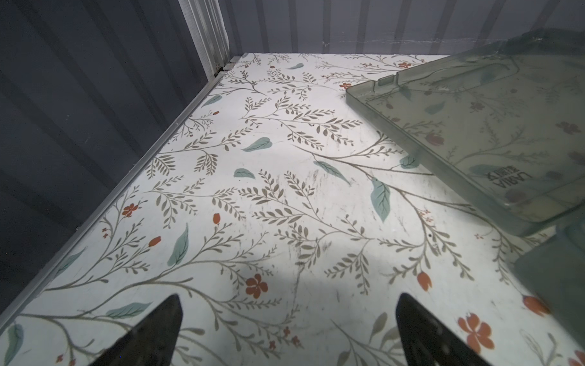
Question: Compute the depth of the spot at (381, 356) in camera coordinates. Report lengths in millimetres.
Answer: 117 mm.

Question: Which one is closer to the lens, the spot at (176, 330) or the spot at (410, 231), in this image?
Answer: The spot at (176, 330).

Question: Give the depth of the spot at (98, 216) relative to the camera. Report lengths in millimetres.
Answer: 188 mm.

